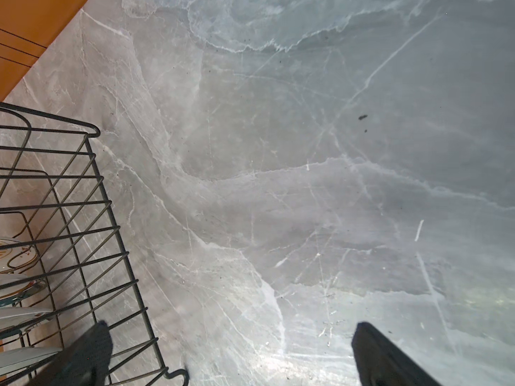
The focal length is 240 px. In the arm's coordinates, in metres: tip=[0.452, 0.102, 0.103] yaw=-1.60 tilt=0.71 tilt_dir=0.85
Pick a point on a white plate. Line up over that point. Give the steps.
White plate: at (7, 260)
Going straight down, the gripper lands at: (301, 270)
Error right in the image ≈ -0.427 m
Error up in the image ≈ -0.045 m (measured parallel to the ground, though from here the point appears above the landing spot)
Image right, in the arm's axes = (cos(yaw), sin(yaw)) = (cos(-1.60), sin(-1.60)) = (-0.029, -1.000)
Image up, in the arm's axes = (-sin(yaw), cos(yaw)) = (1.000, -0.029)
Move = error right × image right + error up × image up = -0.427 × (-0.029, -1.000) + (-0.045) × (1.000, -0.029) = (-0.033, 0.428) m
Target = tip + move = (0.452, 0.102) + (-0.033, 0.428) = (0.419, 0.530) m
Distance to move = √((-0.033)² + 0.428²) = 0.429 m
Lined up already (within 0.02 m)? 0.429 ≥ 0.02, so no
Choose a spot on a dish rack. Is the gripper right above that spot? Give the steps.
Dish rack: at (50, 143)
Going straight down, the gripper lands at: (301, 270)
Error right in the image ≈ -0.397 m
Error up in the image ≈ 0.121 m
Image right, in the arm's axes = (cos(yaw), sin(yaw)) = (cos(-1.60), sin(-1.60)) = (-0.029, -1.000)
Image up, in the arm's axes = (-sin(yaw), cos(yaw)) = (1.000, -0.029)
Move = error right × image right + error up × image up = -0.397 × (-0.029, -1.000) + 0.121 × (1.000, -0.029) = (0.133, 0.393) m
Target = tip + move = (0.452, 0.102) + (0.133, 0.393) = (0.585, 0.495) m
Distance to move = √(0.133² + 0.393²) = 0.415 m
Lined up (within 0.02 m)? 0.415 ≥ 0.02, so no
